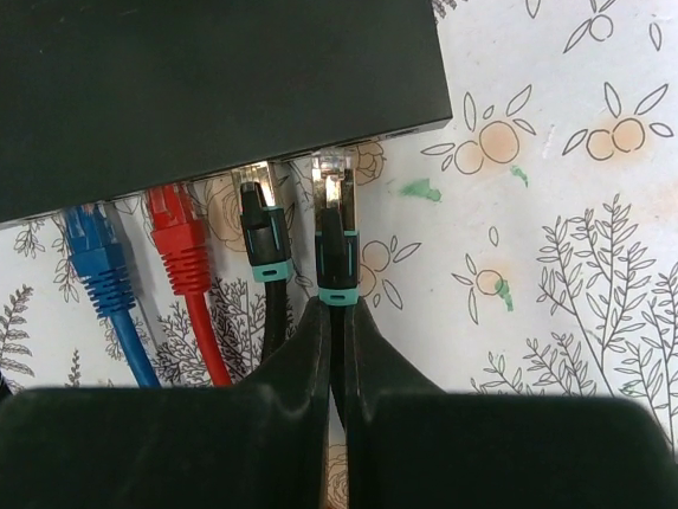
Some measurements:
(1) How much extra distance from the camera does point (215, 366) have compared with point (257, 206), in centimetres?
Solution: 2.2 centimeters
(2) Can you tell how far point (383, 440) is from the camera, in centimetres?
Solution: 3.4 centimeters
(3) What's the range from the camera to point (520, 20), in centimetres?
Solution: 13.2 centimeters
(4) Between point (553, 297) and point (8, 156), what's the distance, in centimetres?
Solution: 16.8 centimeters
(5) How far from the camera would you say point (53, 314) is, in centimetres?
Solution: 16.8 centimeters
